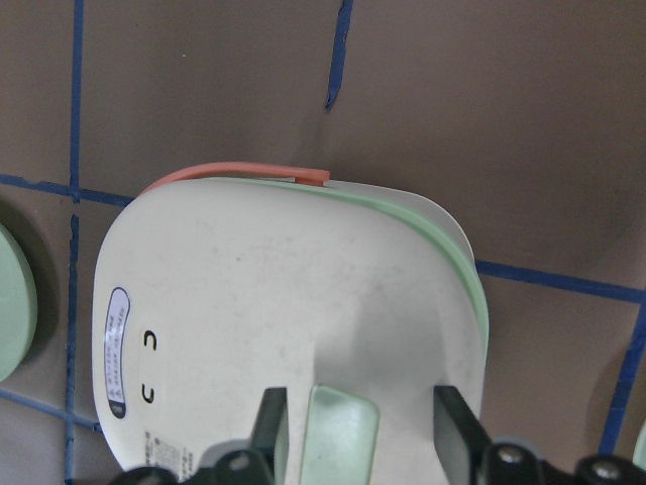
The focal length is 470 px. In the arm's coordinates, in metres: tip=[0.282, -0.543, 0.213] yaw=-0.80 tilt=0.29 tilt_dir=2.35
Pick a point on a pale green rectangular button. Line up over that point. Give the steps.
Pale green rectangular button: pixel (340, 438)
Going straight down, the gripper lands at: (376, 383)
Error right in the picture ≈ -0.013 m
Error up in the picture ≈ -0.022 m
Picture right, in the arm's axes = (cos(yaw), sin(yaw)) = (cos(-0.80), sin(-0.80)) = (0.697, -0.717)
Picture up, in the arm's axes = (-sin(yaw), cos(yaw)) = (0.717, 0.697)
Move = error right × picture right + error up × picture up = -0.013 × (0.697, -0.717) + (-0.022) × (0.717, 0.697) = (-0.025, -0.006) m
Goal = tip + move = (0.282, -0.543) + (-0.025, -0.006) = (0.257, -0.549) m
Distance to move = √((-0.025)² + (-0.006)²) = 0.026 m
Lined up to begin with (within 0.02 m)? 0.026 ≥ 0.02, so no
